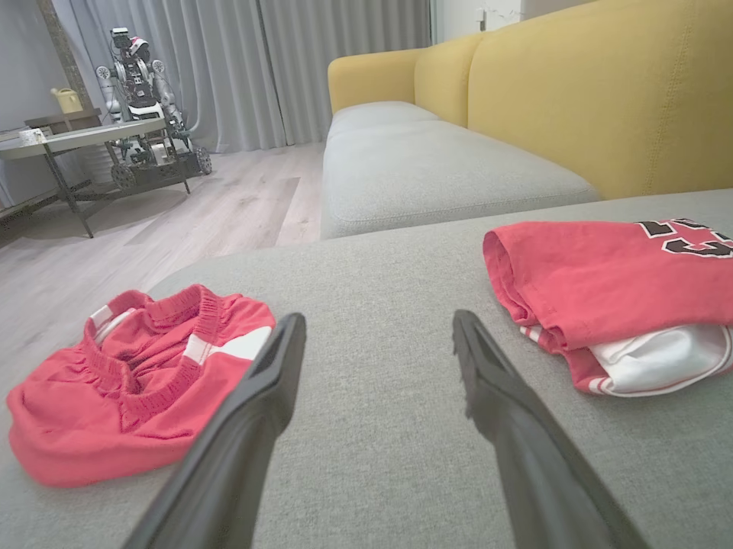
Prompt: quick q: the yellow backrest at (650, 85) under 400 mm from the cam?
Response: No

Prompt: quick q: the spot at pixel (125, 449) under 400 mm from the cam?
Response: Yes

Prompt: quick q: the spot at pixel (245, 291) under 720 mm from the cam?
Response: Yes

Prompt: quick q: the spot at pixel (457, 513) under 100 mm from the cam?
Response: No

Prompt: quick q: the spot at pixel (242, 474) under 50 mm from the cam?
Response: No

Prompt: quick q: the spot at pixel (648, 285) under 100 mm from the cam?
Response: No

